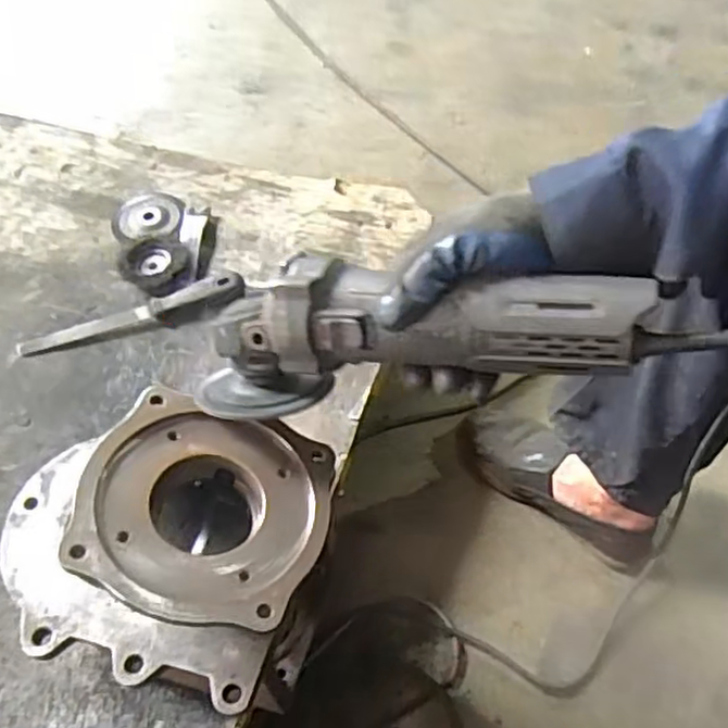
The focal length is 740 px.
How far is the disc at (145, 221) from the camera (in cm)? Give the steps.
Edge pixels: (113, 219), (184, 217)
Physical size: about 9.2 cm
Apparent size = sqrt((184 - 113)^2 + (219 - 217)^2) = 71 px
Depth = focal length * physical size / apparent size = 740 * 9.2 / 71 = 95.9 cm
